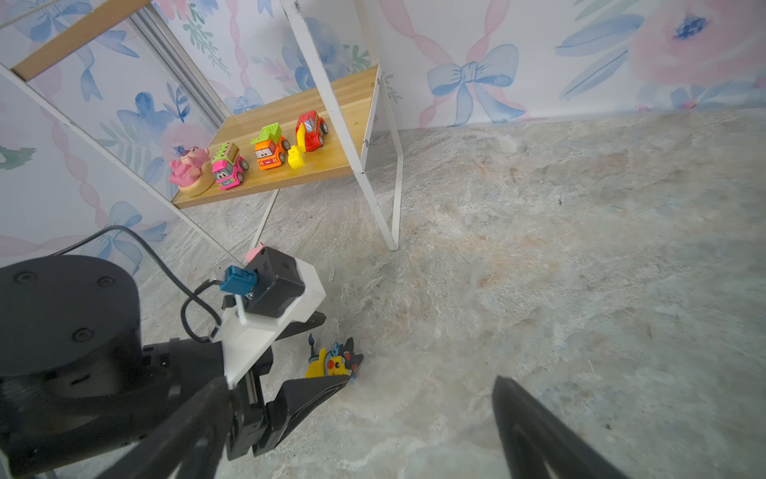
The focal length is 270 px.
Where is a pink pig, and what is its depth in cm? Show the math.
Pixel: (187, 172)
Edges: (176, 183), (198, 147)
Size in pixels = sqrt((198 - 176)^2 + (183 - 147)^2) = 42 px
Real size: about 5.3 cm
Distance = focal length * real size / size in pixels = 270 * 5.3 / 42 = 34.1 cm
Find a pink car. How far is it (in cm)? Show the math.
Pixel: (227, 172)
Edges: (215, 177), (248, 166)
Size in pixels = sqrt((248 - 215)^2 + (177 - 166)^2) = 35 px
Real size: about 4.2 cm
Distance = focal length * real size / size in pixels = 270 * 4.2 / 35 = 32.4 cm
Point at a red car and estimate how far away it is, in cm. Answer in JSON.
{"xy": [315, 123], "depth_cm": 30.9}
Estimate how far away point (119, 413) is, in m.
0.146
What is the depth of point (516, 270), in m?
0.320
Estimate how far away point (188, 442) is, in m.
0.062
